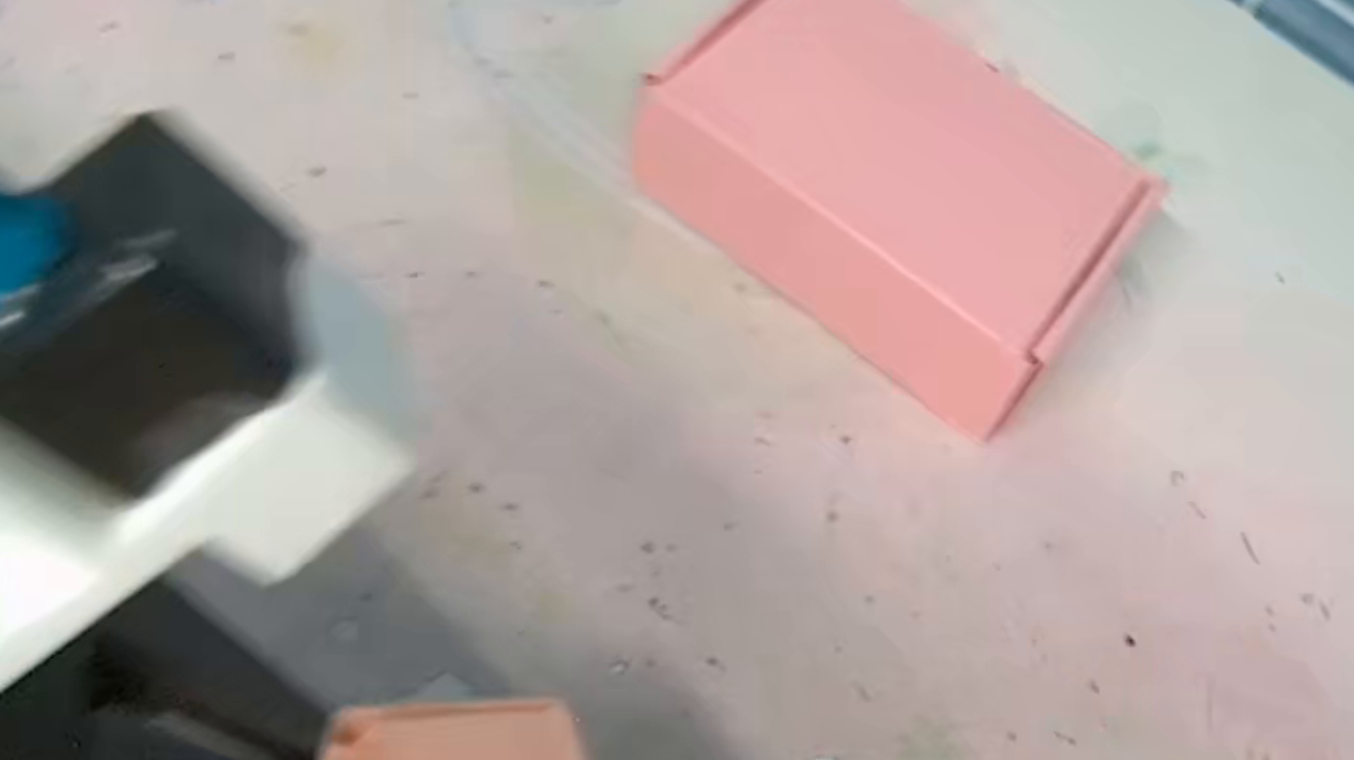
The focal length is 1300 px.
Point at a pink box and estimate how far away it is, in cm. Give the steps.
Pixel: (889, 180)
Opposite edges: (692, 44), (1077, 318)
Size in pixels = sqrt((1077 - 692)^2 + (318 - 44)^2) = 473 px
Actual size ≈ 15.0 cm
Distance from the camera = focal length * actual size / size in pixels = 1300 * 15.0 / 473 = 41.2 cm
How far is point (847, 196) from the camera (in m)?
0.408
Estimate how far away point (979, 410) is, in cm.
41.0
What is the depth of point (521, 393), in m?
0.390
